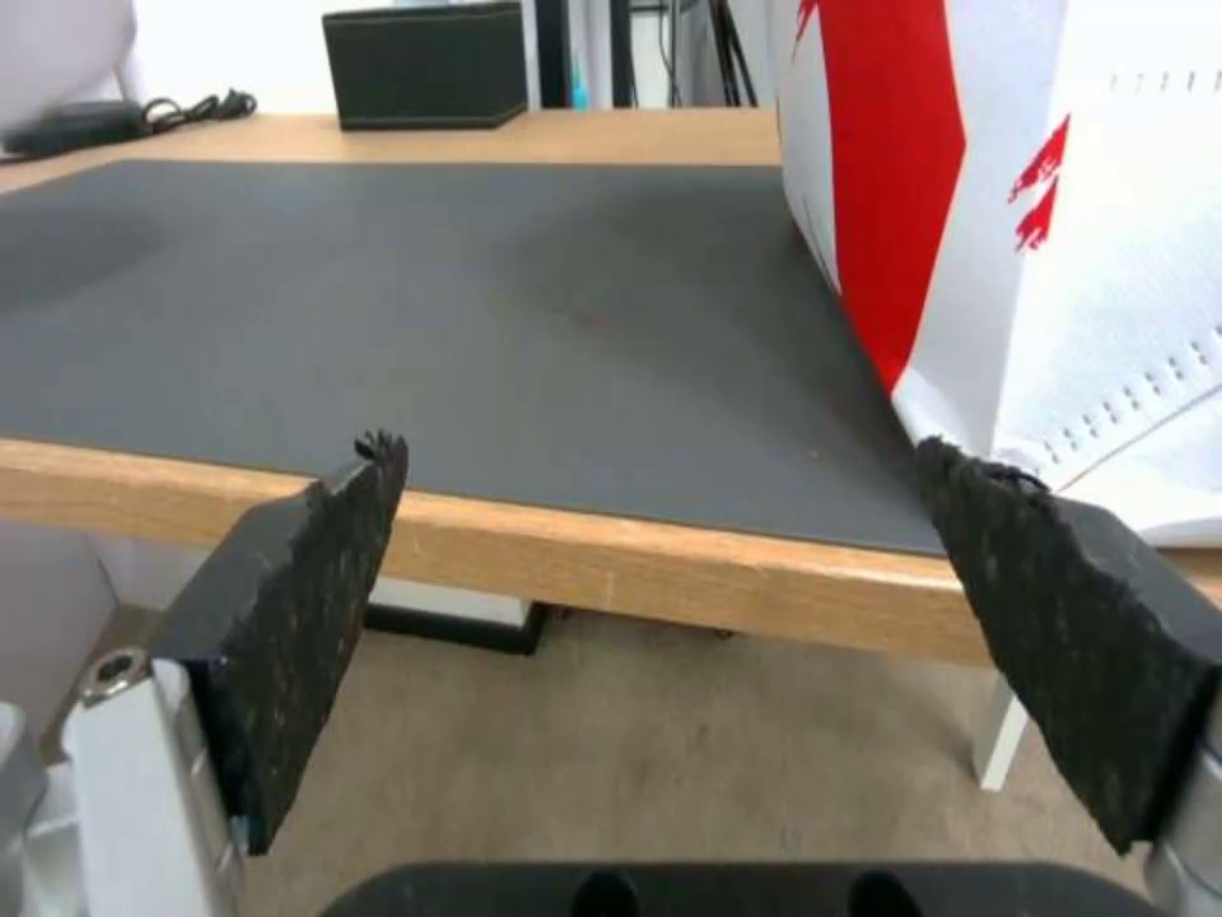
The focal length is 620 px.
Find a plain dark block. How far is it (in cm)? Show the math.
Location: (434, 65)
Endpoints: (331, 73), (523, 63)
Size in pixels = sqrt((523 - 331)**2 + (73 - 63)**2) = 192 px
True size ~ 22.3 cm
Distance = focal length * true size / size in pixels = 620 * 22.3 / 192 = 72.0 cm
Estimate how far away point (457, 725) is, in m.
1.14
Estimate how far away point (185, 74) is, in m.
0.90
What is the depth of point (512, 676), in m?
1.21
